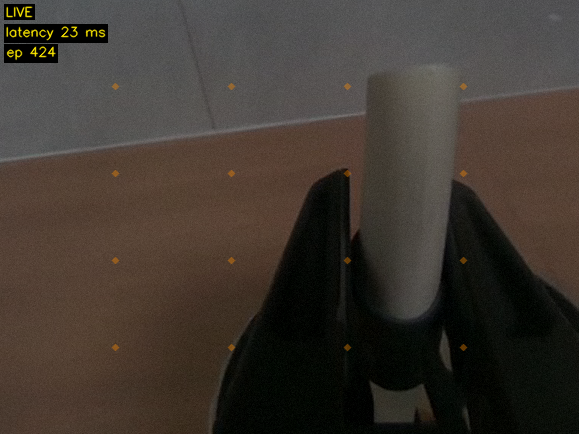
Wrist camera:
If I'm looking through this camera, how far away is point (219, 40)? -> 588 millimetres
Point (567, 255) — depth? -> 440 millimetres
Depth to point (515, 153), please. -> 564 millimetres
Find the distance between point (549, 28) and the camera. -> 602 millimetres
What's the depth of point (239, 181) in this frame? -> 562 millimetres
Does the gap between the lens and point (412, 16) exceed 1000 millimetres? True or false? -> False
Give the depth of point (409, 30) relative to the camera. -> 592 millimetres
